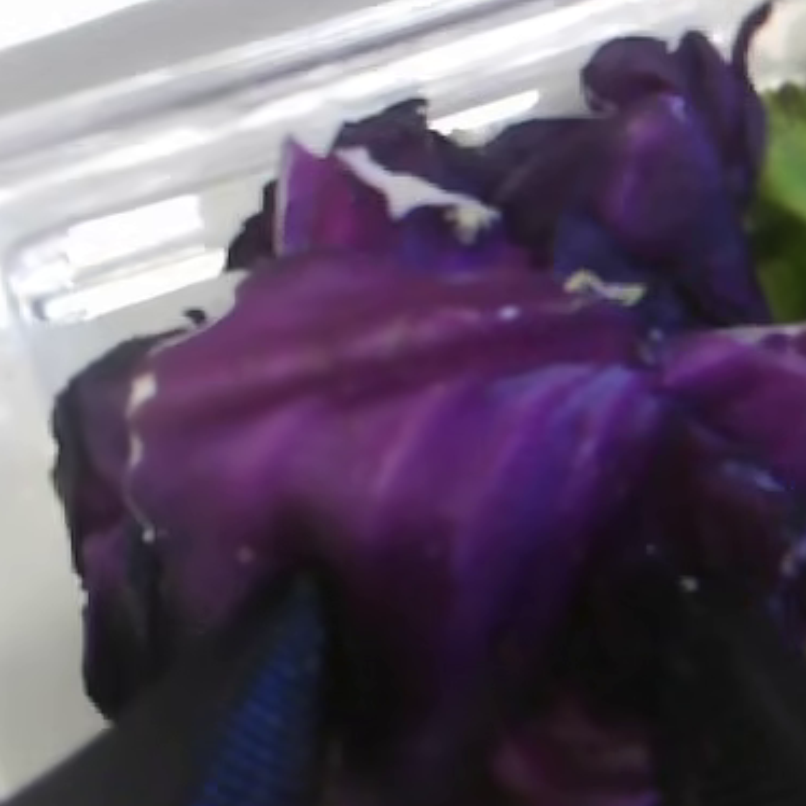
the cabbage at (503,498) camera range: 104 millimeters.
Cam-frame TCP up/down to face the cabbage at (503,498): Up.
